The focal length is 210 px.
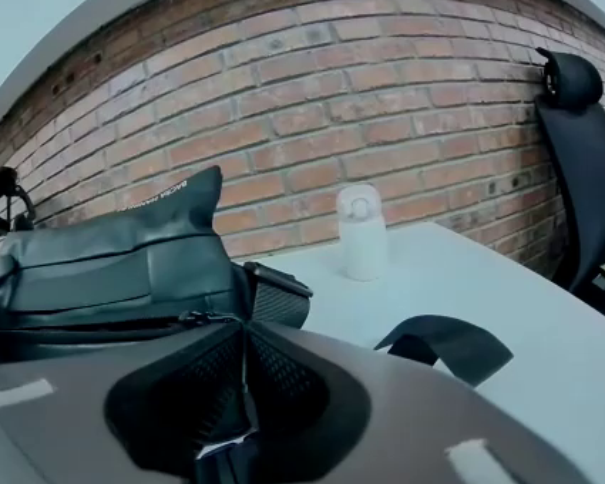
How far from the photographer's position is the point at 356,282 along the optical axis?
0.331 meters

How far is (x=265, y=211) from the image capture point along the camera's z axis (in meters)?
0.453

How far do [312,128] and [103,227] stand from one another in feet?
1.314

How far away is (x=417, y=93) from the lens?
39.9 centimetres

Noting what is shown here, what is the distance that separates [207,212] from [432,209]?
51.0 cm

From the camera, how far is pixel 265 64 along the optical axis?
0.351 meters

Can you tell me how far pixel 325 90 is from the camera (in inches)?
15.06

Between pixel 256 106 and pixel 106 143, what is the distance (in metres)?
0.397

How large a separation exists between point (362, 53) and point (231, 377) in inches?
21.95

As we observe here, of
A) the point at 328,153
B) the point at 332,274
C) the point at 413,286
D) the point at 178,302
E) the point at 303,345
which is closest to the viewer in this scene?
the point at 303,345

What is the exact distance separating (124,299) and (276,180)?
1.217 ft

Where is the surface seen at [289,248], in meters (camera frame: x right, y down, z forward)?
(-0.028, 0.015, 0.485)

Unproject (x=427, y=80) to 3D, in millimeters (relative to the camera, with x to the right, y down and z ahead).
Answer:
(300, -344, 390)

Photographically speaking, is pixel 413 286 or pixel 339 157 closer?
pixel 413 286

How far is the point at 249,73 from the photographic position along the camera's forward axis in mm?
354

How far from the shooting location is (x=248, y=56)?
0.340 meters

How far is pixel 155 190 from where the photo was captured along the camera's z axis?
0.411 metres

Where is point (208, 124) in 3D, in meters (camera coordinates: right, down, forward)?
(-0.189, -0.248, 0.379)

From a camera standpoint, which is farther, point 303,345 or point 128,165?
point 128,165

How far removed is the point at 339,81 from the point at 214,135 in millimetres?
287

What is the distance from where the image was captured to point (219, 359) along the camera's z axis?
3.31 inches

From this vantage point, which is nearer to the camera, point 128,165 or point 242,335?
point 242,335

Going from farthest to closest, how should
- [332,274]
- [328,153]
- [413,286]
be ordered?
[328,153] → [332,274] → [413,286]
